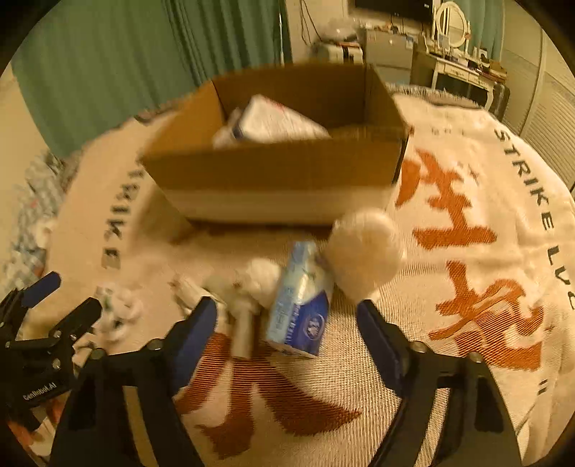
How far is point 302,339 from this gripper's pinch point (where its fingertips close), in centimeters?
2.9

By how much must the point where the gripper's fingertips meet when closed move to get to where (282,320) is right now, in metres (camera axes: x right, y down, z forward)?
(-0.004, 0.014, 0.004)

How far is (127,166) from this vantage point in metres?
0.326

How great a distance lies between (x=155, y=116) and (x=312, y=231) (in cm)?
49.7

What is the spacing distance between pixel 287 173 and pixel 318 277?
0.247 ft

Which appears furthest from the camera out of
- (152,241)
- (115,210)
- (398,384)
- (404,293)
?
(115,210)

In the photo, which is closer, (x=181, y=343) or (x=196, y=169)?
(x=181, y=343)

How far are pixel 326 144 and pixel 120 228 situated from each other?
0.309 meters

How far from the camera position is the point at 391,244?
114 mm

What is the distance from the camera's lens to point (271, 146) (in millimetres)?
132

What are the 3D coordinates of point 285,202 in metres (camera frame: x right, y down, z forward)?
(-0.001, -0.031, 0.177)

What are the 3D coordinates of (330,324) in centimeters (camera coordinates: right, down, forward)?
(3.5, 6.8, 16.9)

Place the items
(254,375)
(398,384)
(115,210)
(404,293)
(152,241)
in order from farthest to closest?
(115,210) → (152,241) → (404,293) → (254,375) → (398,384)

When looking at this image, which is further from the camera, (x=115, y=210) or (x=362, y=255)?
(x=115, y=210)

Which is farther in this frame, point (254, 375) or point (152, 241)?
point (152, 241)

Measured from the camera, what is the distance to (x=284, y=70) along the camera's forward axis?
22.6 centimetres

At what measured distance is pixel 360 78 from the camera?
21.8cm

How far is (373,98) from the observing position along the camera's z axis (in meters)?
0.203

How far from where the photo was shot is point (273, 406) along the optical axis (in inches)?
5.22

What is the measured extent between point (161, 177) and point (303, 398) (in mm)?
215

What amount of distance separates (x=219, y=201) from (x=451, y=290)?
23.5cm

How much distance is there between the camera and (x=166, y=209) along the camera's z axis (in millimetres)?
257

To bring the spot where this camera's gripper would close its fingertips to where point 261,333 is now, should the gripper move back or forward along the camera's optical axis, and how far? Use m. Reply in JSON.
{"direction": "forward", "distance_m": 0.041}

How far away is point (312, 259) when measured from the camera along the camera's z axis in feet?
0.503

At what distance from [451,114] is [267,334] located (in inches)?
20.58

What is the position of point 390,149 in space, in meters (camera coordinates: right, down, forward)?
(0.067, -0.059, 0.124)

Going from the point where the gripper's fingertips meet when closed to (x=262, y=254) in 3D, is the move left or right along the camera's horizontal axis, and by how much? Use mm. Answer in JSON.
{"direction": "left", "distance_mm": 25}
